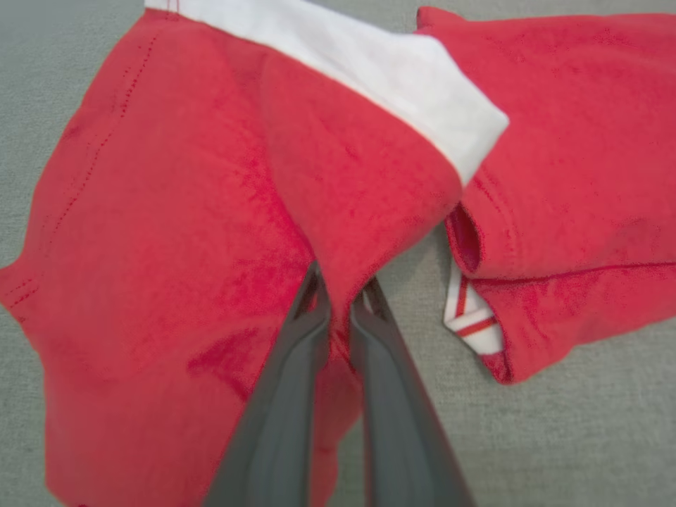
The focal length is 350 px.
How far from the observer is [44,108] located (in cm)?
21.1

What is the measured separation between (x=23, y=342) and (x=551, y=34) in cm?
28.6

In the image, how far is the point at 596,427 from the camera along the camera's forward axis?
12.3 centimetres

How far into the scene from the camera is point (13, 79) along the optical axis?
231 millimetres

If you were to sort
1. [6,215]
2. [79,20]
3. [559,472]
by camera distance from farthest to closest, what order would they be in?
1. [79,20]
2. [6,215]
3. [559,472]

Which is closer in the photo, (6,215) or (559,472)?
(559,472)

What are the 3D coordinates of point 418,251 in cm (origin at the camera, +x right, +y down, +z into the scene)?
(3.5, -0.1, 15.0)

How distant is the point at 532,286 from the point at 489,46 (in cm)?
11.5

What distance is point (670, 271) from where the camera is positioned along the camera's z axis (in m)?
0.13

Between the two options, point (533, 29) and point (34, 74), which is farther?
point (34, 74)

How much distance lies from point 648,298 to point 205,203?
0.18m

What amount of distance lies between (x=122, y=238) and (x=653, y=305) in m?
0.21

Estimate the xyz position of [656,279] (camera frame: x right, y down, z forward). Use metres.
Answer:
(0.126, 0.010, 0.130)

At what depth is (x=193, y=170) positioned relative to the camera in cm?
14.2

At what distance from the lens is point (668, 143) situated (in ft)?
0.46

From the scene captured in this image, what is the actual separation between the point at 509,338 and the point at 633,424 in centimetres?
5.8

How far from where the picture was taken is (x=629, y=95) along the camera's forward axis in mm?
147

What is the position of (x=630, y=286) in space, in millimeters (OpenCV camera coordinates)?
(114, 13, 130)

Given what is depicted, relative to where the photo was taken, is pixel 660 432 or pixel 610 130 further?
pixel 610 130

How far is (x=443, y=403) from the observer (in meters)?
0.13

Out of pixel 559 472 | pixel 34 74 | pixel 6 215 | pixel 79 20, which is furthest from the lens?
pixel 79 20

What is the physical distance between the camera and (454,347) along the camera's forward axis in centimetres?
13.6

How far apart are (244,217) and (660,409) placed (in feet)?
0.57
